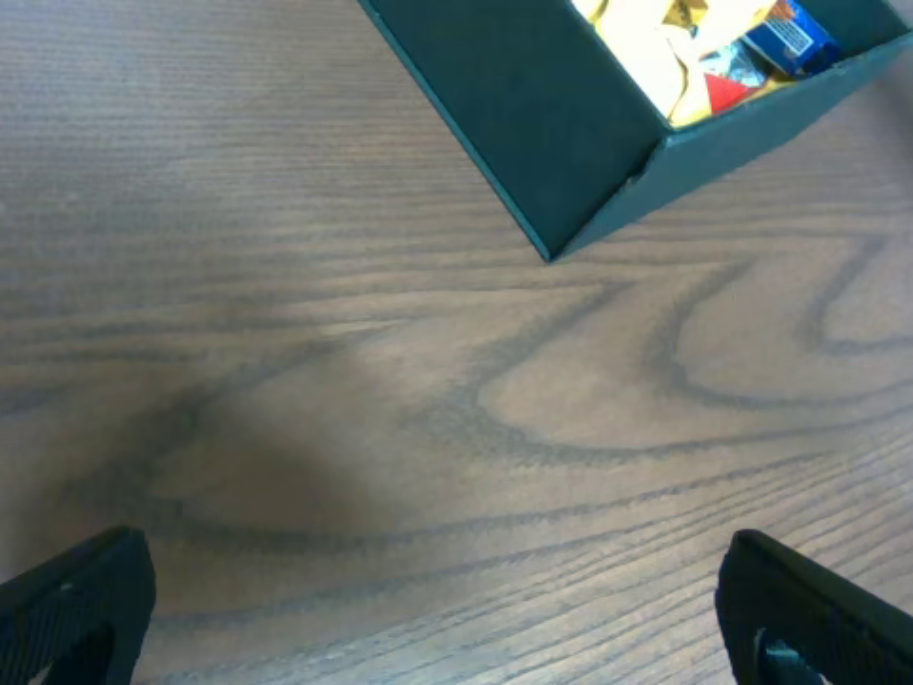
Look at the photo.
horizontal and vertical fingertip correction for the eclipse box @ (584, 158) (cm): right by 5.8, up by 3.3
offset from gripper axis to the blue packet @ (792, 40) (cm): right by 17.5, up by 7.3
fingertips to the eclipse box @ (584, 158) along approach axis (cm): 16.4
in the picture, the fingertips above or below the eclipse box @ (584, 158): below
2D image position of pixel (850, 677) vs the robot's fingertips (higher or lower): lower
